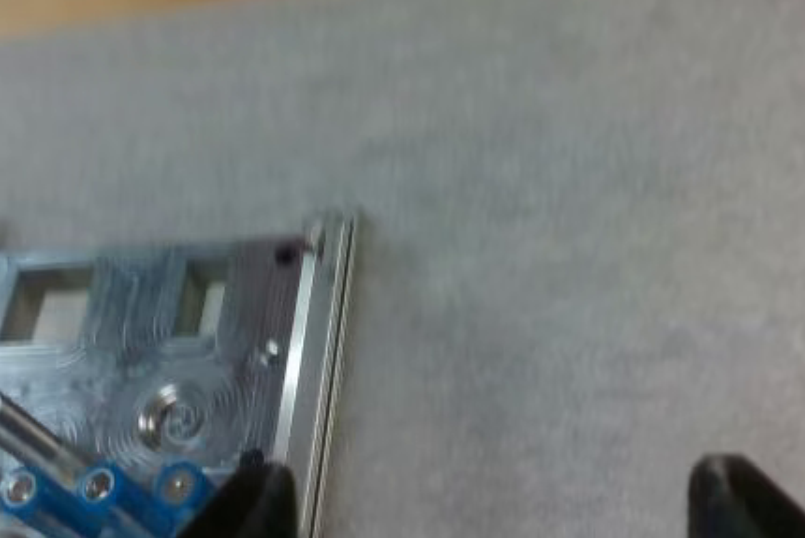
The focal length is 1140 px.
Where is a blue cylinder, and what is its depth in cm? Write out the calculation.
Pixel: (30, 495)
Edge pixels: (2, 480), (97, 536)
Size in pixels = √((97 - 2)² + (536 - 480)²) = 110 px
True size ≈ 4.4 cm
Depth = focal length · true size / size in pixels = 1140 · 4.4 / 110 = 45.6 cm
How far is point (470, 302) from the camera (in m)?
0.539
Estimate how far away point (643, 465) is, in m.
0.479
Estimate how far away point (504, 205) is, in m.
0.564
